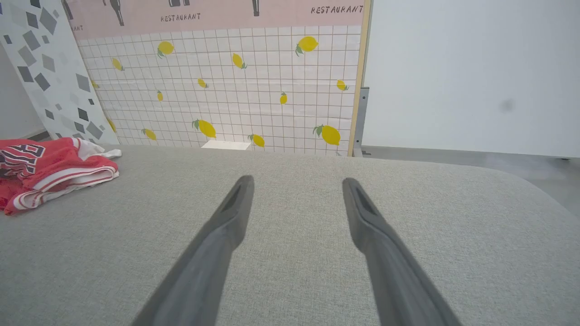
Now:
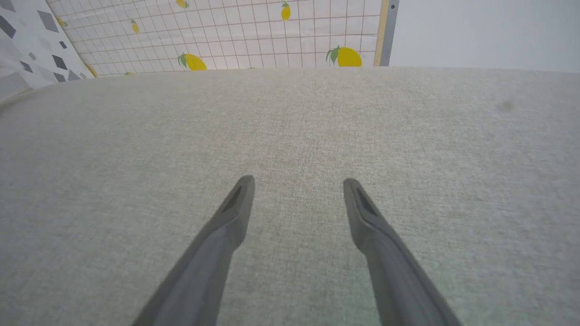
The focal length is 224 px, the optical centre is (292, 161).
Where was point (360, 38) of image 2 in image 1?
[339, 120]
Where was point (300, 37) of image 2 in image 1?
[293, 116]
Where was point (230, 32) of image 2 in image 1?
[239, 108]
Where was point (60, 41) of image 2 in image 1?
[90, 99]
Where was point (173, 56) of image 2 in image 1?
[188, 121]
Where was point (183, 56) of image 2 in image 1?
[196, 121]
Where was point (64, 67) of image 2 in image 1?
[86, 118]
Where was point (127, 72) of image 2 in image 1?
[144, 129]
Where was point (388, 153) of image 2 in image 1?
[341, 222]
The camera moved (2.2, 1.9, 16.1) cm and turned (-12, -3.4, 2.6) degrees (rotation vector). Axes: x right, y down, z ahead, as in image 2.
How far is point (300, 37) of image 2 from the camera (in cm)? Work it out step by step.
Same point in image 1: (293, 116)
Lens distortion: small
With the camera's turn undone = (293, 116) rotated by (12, 3.4, -2.6) degrees = (304, 64)
Parallax in y = 64 − 37 = 27 px
Pixels from centre = 64 − 161 = -97 px
Depth = (focal length × move down − pixels from centre × move ahead) ÷ parallax = (224 × 1.9 − (-97) × 16.1) ÷ 27 = (425.6 − (-1561.7)) ÷ 27 = 1987.3 ÷ 27 = 73.6 cm
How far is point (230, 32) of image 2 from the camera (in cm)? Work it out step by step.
Same point in image 1: (239, 108)
Lens distortion: small
With the camera's turn undone = (239, 108) rotated by (12, 3.4, -2.6) degrees = (246, 59)
Parallax in y = 59 − 32 = 27 px
Pixels from centre = 59 − 161 = -102 px
Depth = (focal length × move down − pixels from centre × move ahead) ÷ parallax = (224 × 1.9 − (-102) × 16.1) ÷ 27 = (425.6 − (-1642.2)) ÷ 27 = 2067.8 ÷ 27 = 76.6 cm
